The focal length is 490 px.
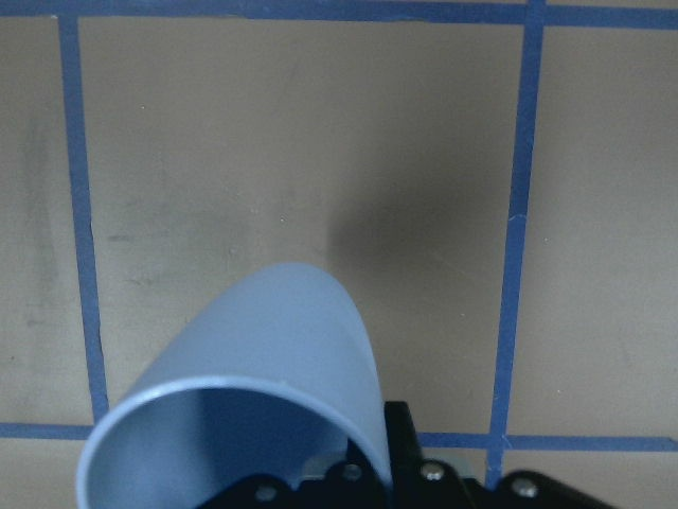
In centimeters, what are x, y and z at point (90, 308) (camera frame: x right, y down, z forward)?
(-14.1, 2.9, 27.7)

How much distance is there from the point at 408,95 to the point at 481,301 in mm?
119

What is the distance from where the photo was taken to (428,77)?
0.823 feet

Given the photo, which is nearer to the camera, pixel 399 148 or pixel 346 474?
pixel 346 474

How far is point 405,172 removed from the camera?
0.261 m

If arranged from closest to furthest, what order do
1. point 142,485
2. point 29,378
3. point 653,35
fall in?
point 142,485, point 653,35, point 29,378

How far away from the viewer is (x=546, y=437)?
293 millimetres

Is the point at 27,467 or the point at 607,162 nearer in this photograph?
the point at 607,162

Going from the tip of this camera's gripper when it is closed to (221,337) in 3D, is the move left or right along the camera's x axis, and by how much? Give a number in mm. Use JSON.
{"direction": "left", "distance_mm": 43}

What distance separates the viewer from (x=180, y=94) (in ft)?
0.830

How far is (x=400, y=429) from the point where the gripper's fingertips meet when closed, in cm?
2.6

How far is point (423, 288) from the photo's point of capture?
27.4 cm

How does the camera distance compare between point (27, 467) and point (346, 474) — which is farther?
point (27, 467)

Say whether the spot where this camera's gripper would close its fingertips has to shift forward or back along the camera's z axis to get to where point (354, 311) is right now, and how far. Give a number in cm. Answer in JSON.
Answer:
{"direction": "forward", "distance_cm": 4.2}

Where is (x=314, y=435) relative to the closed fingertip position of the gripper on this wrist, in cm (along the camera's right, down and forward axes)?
(-2.2, 0.8, 2.1)

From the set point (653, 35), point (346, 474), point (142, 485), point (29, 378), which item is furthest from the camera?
point (29, 378)

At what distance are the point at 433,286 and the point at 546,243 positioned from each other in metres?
0.065

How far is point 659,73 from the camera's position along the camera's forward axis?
250 mm

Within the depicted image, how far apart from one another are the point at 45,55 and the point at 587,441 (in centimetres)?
36.9

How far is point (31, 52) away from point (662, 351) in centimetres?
37.9

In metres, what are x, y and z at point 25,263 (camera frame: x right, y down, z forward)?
(-0.175, 0.004, 0.272)

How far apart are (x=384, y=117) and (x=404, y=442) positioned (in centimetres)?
17.4

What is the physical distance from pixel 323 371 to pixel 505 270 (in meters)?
0.178

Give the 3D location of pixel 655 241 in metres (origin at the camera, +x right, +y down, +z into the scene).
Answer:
(0.172, -0.008, 0.268)

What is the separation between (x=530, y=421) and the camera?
291 millimetres

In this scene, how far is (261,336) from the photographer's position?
0.421ft

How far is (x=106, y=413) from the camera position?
291 millimetres
